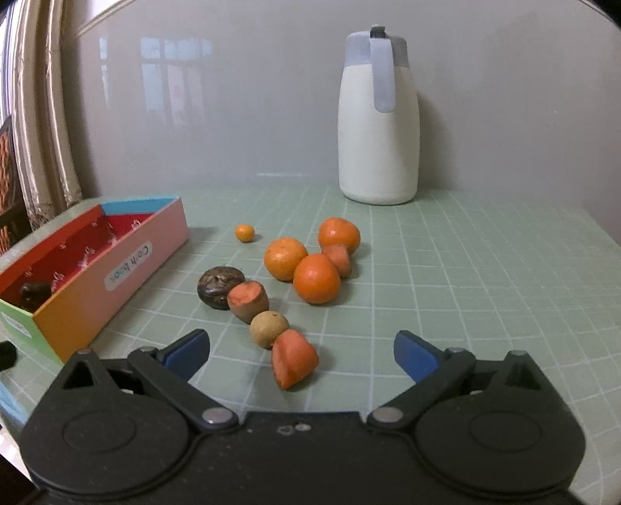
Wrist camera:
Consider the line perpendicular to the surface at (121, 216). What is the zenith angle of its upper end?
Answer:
85 degrees.
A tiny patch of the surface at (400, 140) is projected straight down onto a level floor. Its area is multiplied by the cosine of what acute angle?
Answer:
90 degrees.
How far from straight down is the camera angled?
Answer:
60 degrees.
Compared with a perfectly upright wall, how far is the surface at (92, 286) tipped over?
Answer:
3 degrees.
